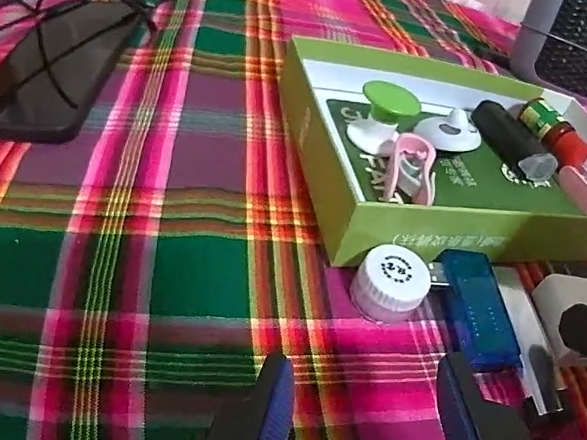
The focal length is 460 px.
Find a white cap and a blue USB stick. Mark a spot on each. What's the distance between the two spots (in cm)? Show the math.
White cap: at (390, 276), depth ≈ 16.7 cm
Blue USB stick: at (475, 307), depth ≈ 17.5 cm
Gap in the image plane ≈ 3.6 cm
Depth gap = 17.5 - 16.7 = 0.8 cm
Distance = √(gap in the image plane² + depth gap²) = √(3.6² + 0.8²) = 3.7 cm
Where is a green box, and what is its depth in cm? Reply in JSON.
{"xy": [482, 243], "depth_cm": 19.6}
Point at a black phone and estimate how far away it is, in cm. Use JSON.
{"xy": [43, 77], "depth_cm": 19.5}
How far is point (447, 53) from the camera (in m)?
0.387
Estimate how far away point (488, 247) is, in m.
0.201
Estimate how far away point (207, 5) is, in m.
0.325
